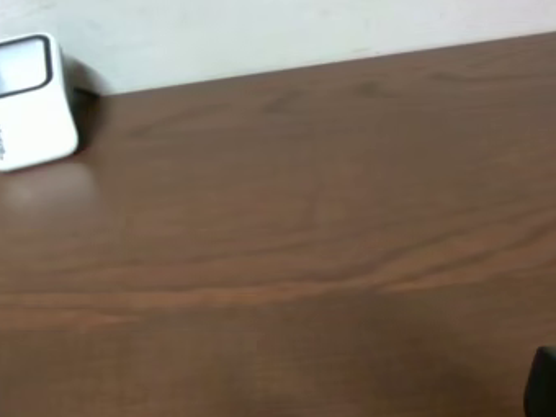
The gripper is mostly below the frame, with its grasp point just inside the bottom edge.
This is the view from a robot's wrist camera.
> Would the gripper still be short of the scanner after advancing 60 cm in the direction it points? Write 1 for yes and 0 for no.
0
> Left of the end effector or right of it, where's the scanner?
Left.
